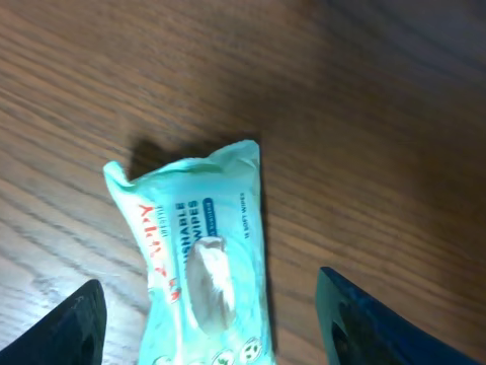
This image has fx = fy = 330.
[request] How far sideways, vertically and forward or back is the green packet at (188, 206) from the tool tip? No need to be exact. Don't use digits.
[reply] left by one centimetre / up by zero centimetres / forward by five centimetres
